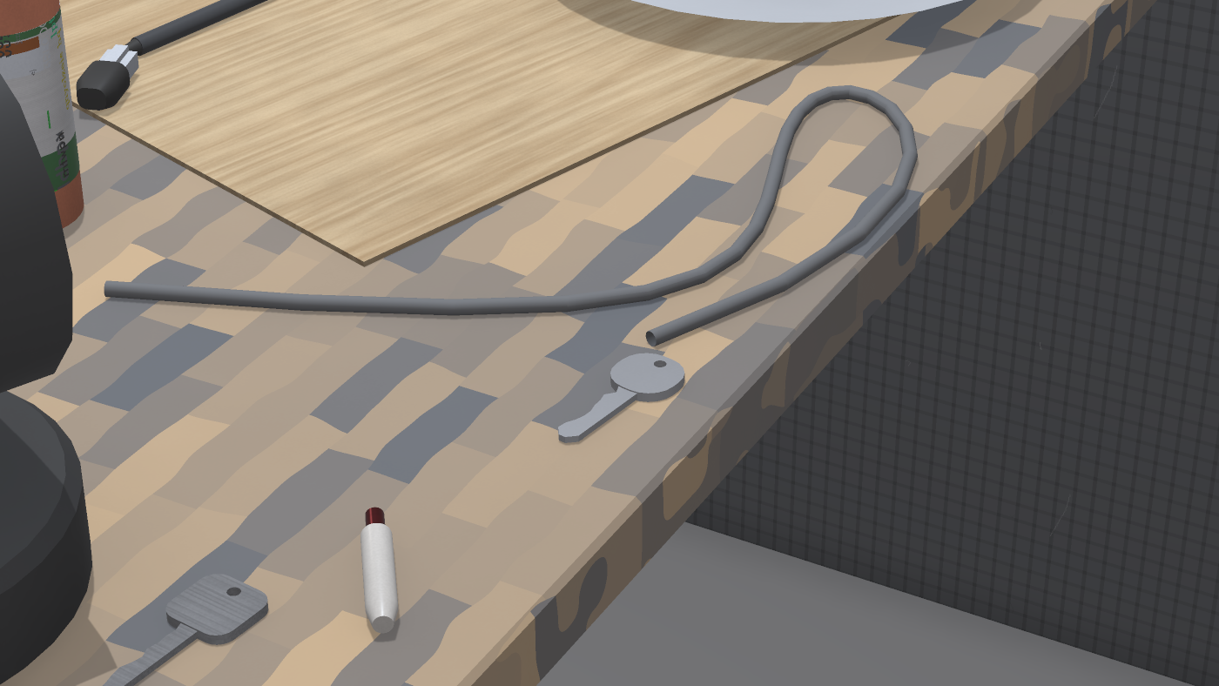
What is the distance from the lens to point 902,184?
36.76 inches

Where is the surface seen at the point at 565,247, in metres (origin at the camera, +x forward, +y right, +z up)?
(0.907, -0.015, 0.032)

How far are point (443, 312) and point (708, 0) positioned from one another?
0.231 meters

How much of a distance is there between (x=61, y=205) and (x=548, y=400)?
0.200 m

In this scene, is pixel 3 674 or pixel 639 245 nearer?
pixel 3 674

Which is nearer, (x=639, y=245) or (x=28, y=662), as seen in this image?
(x=28, y=662)

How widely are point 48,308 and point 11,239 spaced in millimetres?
23

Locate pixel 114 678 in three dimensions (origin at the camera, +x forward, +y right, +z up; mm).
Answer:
(709, -131, -89)

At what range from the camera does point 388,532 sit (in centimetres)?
75.7

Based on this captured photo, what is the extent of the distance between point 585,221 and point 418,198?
60 mm

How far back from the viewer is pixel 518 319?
86.8 centimetres

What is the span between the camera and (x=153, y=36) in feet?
3.368

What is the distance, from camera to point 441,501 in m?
0.782

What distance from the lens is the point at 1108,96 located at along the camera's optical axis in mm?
1549

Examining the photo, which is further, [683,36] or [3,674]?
[683,36]

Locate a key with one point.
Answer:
[629, 387]

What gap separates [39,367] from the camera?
27.72 inches

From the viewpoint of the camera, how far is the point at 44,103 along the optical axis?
89.2cm
